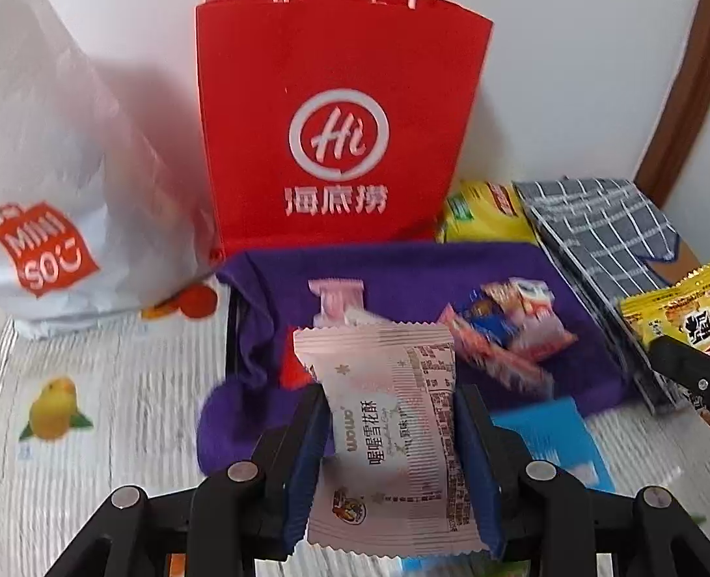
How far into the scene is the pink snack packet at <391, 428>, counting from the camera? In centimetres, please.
I'd say 11.1 centimetres.
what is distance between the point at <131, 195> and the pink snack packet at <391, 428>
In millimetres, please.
About 285 millimetres apart.
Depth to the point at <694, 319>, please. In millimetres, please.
That's 139 millimetres.
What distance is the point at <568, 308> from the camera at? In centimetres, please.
36.3 centimetres from the camera.
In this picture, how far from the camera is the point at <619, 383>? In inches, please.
Its depth is about 11.4 inches.
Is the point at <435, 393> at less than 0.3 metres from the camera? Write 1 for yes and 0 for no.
1
